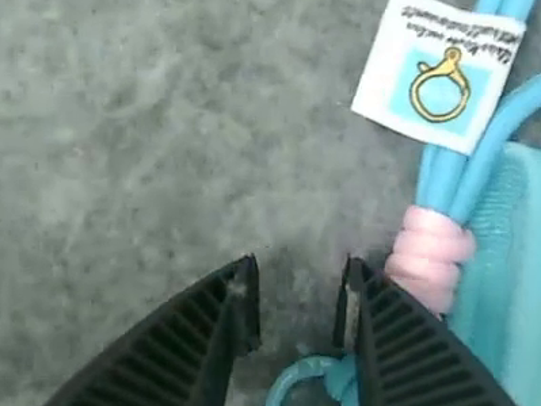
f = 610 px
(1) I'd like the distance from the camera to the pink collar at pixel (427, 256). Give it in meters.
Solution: Estimated at 0.123 m.
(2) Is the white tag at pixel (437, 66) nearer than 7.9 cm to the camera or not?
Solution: No.
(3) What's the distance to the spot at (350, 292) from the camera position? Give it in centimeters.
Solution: Somewhere near 11.4 cm.
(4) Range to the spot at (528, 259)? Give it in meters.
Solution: Estimated at 0.108 m.
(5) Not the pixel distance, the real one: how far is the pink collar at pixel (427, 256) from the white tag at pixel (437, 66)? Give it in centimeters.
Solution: Around 4.0 cm.
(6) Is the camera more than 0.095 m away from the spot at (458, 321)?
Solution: Yes.
